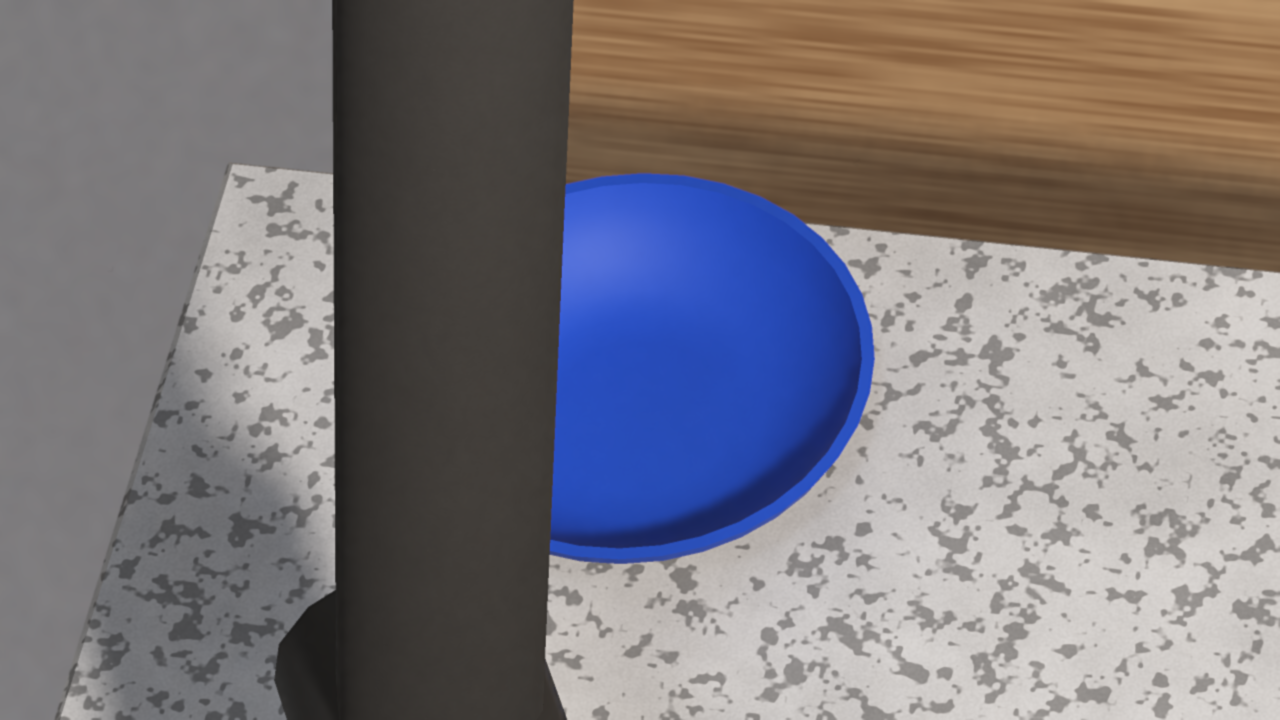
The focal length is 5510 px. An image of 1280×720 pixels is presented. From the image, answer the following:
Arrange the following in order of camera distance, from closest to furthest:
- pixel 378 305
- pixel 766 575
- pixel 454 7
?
pixel 454 7 < pixel 378 305 < pixel 766 575

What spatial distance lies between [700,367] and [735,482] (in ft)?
0.12

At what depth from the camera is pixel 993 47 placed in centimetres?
164.1

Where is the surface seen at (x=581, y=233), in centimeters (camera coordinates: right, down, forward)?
(-1.4, -3.0, 131.7)

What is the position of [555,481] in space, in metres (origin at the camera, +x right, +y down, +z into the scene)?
(-0.020, 0.028, 1.288)

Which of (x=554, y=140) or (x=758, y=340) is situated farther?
(x=758, y=340)

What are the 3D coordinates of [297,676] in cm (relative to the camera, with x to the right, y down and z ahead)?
(-6.7, 6.2, 107.8)

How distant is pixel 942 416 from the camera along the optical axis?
1.30m

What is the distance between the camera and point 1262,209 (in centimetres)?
167.6

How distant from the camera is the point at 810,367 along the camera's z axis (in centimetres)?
129.5

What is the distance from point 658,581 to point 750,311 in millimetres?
76

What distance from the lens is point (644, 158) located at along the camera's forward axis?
1.72 meters

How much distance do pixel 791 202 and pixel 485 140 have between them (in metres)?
0.81

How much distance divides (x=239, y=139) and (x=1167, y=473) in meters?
1.11

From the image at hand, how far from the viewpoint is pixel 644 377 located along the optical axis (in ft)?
4.28

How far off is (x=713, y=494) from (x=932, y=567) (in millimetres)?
54

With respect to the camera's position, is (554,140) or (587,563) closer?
(554,140)

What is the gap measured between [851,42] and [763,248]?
0.35m

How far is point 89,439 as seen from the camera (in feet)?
7.38

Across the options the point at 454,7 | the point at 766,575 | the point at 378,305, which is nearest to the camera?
the point at 454,7

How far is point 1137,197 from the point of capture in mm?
1683

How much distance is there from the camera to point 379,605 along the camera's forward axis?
3.335ft

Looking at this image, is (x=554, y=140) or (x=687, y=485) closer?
(x=554, y=140)
